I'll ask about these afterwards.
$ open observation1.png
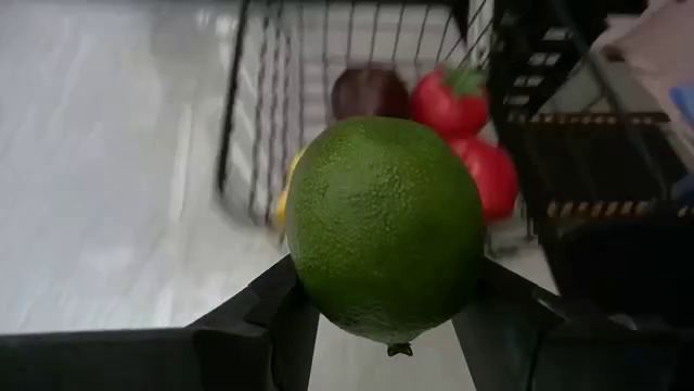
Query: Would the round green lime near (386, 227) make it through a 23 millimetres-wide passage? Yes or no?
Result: No
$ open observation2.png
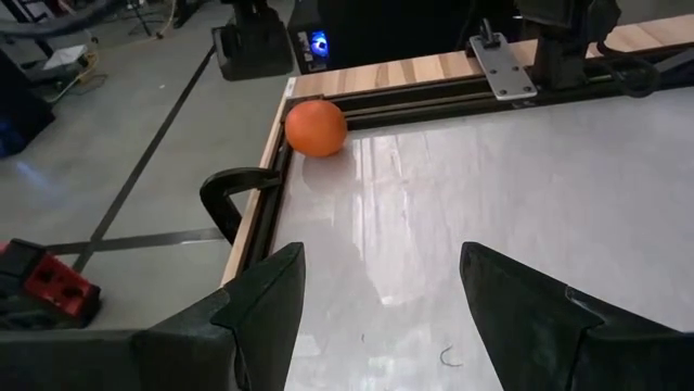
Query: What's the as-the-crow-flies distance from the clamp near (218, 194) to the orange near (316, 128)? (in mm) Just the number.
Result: 141
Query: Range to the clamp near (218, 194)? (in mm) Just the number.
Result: 420
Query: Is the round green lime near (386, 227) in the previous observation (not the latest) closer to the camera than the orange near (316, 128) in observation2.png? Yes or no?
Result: Yes
